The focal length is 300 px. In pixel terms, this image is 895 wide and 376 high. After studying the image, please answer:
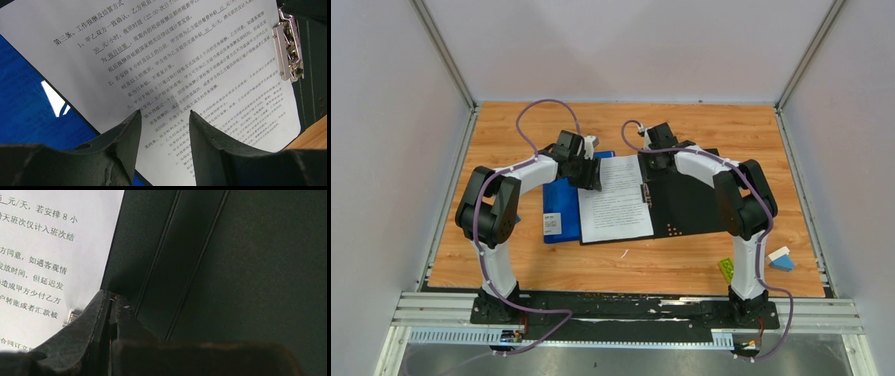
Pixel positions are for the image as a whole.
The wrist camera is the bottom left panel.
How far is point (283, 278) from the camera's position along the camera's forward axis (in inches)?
5.75

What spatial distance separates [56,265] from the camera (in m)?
0.148

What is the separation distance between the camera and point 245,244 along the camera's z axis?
0.141 m

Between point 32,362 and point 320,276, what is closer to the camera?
point 32,362

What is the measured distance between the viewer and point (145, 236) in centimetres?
14.2

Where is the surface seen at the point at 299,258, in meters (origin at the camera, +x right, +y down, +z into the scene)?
(0.059, -0.011, 0.142)

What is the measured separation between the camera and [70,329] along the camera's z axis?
0.310 ft

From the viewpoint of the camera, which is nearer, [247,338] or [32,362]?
[32,362]

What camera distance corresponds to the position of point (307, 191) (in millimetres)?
131

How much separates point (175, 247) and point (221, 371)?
0.366 feet

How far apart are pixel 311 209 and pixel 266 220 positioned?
0.059 ft

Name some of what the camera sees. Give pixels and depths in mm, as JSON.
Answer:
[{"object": "dark folder", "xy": [286, 249], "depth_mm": 141}]

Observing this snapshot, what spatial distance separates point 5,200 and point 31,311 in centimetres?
6.0

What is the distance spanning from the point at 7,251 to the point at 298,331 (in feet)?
0.489

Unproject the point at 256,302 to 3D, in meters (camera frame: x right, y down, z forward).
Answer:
(0.044, 0.009, 0.151)

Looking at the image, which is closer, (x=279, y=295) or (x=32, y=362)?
(x=32, y=362)

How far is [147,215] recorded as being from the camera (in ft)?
0.451

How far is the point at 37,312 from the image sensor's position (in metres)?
0.158
